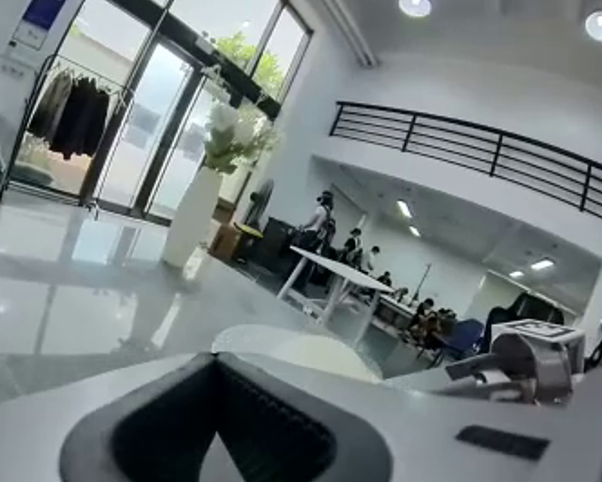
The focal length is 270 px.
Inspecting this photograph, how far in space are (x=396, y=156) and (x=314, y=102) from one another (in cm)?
180.1

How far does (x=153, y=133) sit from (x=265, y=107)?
6.733 feet

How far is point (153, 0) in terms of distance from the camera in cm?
235.1

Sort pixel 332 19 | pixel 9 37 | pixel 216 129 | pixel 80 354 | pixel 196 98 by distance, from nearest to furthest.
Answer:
pixel 80 354 → pixel 216 129 → pixel 9 37 → pixel 196 98 → pixel 332 19

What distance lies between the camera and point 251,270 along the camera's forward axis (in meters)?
3.971

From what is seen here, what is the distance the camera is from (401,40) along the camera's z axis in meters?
5.084

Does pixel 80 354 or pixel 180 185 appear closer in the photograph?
pixel 80 354

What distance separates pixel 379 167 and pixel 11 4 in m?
5.544

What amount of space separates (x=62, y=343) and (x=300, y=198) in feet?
18.309

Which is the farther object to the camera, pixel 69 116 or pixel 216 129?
pixel 69 116

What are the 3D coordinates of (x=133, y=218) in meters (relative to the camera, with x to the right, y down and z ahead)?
(-2.323, -0.306, 3.344)

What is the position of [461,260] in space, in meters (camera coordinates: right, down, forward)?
(3.915, 0.481, 6.706)

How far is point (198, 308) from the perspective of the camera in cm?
41.5

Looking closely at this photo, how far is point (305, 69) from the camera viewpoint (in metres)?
4.606

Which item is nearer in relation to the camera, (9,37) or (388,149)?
(9,37)

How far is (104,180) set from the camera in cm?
283.4

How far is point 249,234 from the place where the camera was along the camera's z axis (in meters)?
4.012

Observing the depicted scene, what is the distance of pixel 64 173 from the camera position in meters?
2.457

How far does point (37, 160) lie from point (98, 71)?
131.9 centimetres

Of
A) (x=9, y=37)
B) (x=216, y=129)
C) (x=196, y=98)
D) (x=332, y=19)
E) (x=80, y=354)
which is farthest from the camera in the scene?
(x=332, y=19)

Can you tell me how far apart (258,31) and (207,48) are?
1.153 metres

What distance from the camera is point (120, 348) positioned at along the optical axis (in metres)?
0.231

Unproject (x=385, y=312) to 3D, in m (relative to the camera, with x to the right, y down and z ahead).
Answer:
(1.446, 1.196, 4.766)
